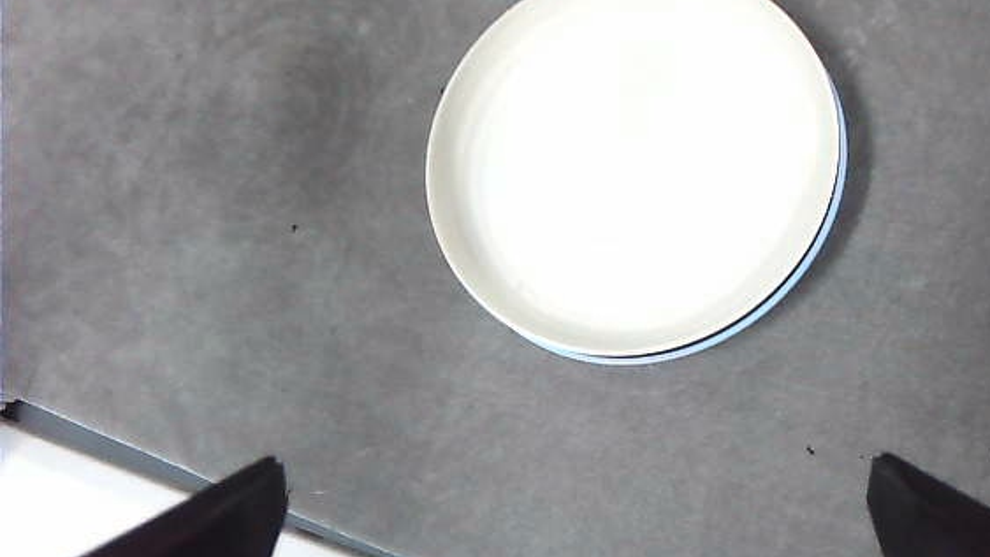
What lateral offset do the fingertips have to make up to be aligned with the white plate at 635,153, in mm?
Best guess: 30 millimetres right.

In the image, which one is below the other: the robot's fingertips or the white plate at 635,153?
The robot's fingertips appear below the white plate at 635,153 in the image.

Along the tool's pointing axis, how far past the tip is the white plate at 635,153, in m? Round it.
The white plate at 635,153: 0.31 metres.

